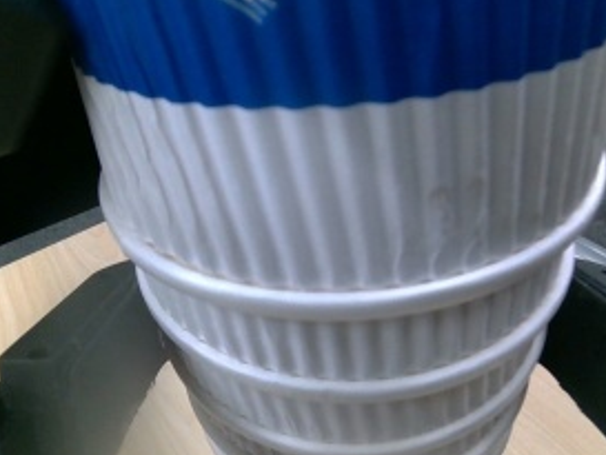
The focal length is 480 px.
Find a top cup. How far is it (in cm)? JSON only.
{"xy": [349, 132], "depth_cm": 4.3}
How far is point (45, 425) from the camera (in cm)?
6.3
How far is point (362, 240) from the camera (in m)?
0.049
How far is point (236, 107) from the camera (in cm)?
4.2
